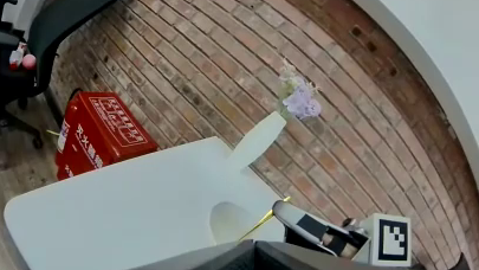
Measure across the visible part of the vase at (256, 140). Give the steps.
Actual size ≈ 20.8 cm
Endpoints: (232, 165), (282, 115)
Size in the image = √((282 - 232)² + (165 - 115)²) = 71 px
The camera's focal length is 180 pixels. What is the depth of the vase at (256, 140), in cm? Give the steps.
Distance = focal length × actual size / size in the image = 180 × 20.8 / 71 = 52.7 cm
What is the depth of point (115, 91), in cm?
72.0
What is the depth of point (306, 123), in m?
0.613
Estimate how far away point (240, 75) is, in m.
0.617
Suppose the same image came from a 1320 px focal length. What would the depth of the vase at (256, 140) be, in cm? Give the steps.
Distance = focal length × actual size / size in the image = 1320 × 20.8 / 71 = 386.7 cm
